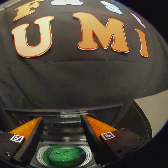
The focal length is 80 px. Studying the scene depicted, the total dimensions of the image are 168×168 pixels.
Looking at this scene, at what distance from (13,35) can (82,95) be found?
31.11 inches

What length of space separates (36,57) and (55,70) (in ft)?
0.572

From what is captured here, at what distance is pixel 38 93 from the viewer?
569mm

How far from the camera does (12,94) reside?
0.499 m

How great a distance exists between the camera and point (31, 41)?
362mm

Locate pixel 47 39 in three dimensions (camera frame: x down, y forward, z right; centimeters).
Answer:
(-32.8, 38.0, -20.4)

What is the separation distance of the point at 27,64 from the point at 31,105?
0.476 meters

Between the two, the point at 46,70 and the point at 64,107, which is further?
the point at 64,107

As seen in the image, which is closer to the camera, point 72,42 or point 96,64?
point 72,42

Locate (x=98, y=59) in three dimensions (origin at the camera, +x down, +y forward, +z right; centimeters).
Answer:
(-18.3, 49.3, 10.6)

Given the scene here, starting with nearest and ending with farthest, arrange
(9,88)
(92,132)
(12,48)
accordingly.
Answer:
(92,132)
(12,48)
(9,88)

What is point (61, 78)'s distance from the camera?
53.0 centimetres

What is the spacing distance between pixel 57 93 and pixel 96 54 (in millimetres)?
436

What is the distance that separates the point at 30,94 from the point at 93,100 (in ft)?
1.798

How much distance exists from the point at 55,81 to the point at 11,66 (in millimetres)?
412

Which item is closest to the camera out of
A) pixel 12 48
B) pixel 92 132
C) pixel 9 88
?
pixel 92 132

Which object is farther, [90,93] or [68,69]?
[90,93]

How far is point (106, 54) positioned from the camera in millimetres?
481

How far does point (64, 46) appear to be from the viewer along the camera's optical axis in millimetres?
425

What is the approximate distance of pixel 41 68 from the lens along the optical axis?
0.477m

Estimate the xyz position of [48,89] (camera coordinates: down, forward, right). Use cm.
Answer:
(5.2, 56.1, -26.9)

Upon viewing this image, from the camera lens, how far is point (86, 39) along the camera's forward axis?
41.5cm

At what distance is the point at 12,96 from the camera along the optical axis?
1.658ft
